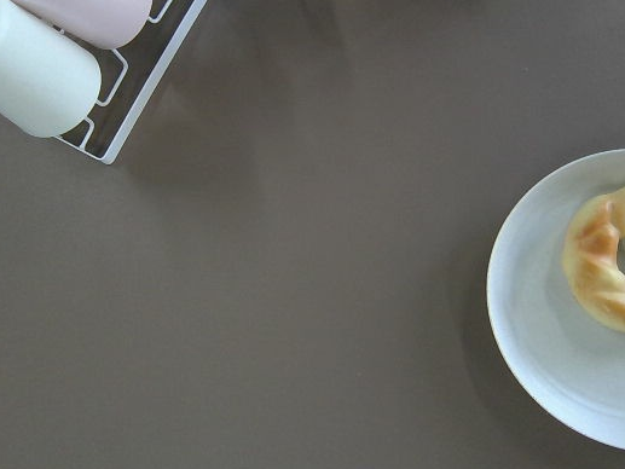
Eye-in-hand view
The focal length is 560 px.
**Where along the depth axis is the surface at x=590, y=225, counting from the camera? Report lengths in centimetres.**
37.9 cm

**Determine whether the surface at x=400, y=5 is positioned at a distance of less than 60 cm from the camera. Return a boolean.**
True

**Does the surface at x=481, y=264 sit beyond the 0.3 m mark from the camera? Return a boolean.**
True

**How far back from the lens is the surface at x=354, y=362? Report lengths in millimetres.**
419 mm

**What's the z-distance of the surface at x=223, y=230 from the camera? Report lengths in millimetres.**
456 mm

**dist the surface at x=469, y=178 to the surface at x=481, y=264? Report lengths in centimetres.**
6.6 cm

